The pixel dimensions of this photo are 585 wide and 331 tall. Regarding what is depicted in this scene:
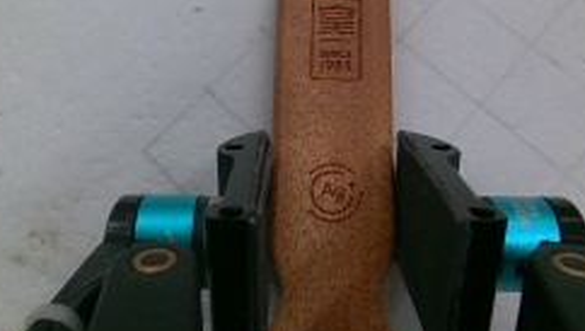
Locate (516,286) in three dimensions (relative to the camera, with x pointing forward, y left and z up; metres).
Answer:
(0.075, -0.032, -0.017)

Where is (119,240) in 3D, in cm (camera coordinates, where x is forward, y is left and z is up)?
(7.7, 2.5, -1.1)

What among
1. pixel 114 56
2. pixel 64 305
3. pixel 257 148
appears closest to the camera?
pixel 64 305

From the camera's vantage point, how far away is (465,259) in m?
0.070

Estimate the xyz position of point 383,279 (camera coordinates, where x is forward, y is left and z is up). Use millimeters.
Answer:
(88, -15, -19)

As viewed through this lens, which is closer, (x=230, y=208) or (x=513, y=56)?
(x=230, y=208)

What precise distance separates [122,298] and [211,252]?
0.050 feet

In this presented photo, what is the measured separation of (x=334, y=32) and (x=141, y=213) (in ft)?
0.161

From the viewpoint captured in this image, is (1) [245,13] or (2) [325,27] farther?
(1) [245,13]

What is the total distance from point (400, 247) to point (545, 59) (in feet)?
0.208

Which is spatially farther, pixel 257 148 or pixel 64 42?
pixel 64 42

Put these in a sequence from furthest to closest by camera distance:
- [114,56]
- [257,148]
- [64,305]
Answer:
[114,56] → [257,148] → [64,305]

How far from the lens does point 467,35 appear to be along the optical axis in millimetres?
123

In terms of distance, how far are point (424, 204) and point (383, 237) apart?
0.012 m

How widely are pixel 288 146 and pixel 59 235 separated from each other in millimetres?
55

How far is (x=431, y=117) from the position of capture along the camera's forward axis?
118mm

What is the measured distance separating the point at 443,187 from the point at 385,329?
0.026m

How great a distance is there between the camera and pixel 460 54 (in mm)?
122

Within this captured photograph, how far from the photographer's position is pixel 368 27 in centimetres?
9.9

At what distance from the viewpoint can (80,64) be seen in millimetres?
121

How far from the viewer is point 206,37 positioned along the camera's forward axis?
0.123m

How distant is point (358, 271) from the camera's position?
0.287 ft

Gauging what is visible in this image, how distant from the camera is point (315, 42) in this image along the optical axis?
98 millimetres
